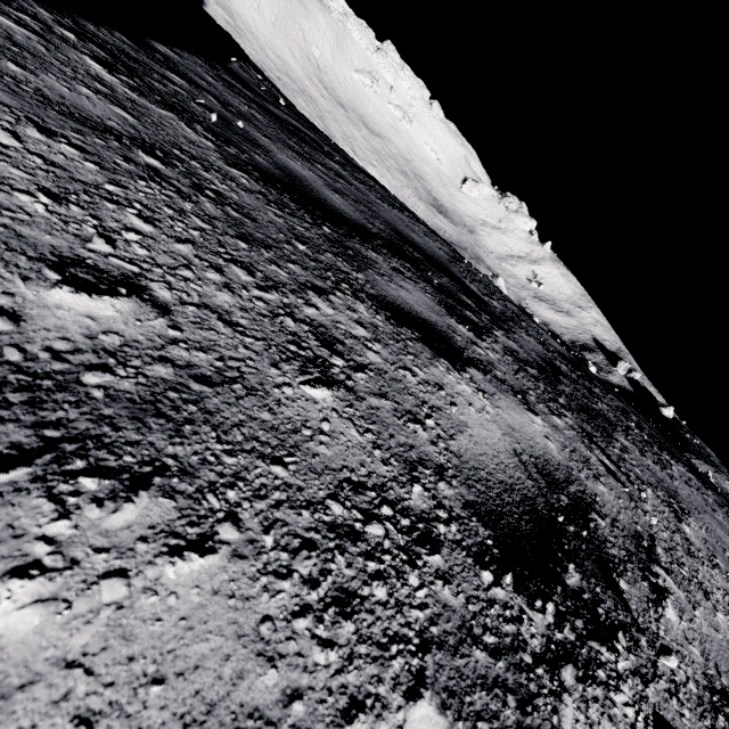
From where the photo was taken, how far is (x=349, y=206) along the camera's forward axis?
2.97m

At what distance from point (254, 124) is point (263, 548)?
3.44m

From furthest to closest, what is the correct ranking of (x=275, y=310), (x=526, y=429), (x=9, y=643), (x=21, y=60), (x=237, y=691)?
(x=526, y=429) > (x=21, y=60) > (x=275, y=310) > (x=237, y=691) > (x=9, y=643)

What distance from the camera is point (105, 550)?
1.77 ft

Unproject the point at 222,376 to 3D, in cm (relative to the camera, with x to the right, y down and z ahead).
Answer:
(-34, 3, 88)

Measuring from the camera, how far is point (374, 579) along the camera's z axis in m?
0.78

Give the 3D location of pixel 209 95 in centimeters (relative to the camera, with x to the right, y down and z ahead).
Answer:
(-120, -208, 282)

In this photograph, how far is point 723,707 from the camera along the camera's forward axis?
131 cm

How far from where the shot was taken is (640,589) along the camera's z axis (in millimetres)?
1506

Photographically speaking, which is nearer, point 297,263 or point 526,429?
point 297,263

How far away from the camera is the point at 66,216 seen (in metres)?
0.90

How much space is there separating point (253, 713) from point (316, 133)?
21.4 ft

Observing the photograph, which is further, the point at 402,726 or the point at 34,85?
the point at 34,85

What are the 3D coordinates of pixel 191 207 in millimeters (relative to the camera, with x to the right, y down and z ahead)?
(-609, -553, 1286)

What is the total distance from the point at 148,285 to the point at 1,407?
17.3 inches

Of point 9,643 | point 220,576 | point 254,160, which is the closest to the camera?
point 9,643

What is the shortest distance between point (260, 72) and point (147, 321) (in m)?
8.04

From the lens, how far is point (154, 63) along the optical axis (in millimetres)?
2480

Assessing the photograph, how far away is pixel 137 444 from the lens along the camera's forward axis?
660 mm

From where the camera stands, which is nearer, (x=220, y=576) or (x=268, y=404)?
(x=220, y=576)

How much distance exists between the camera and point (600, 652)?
42.9 inches

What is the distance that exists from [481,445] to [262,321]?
3.16 ft

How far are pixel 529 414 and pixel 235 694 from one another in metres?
1.89
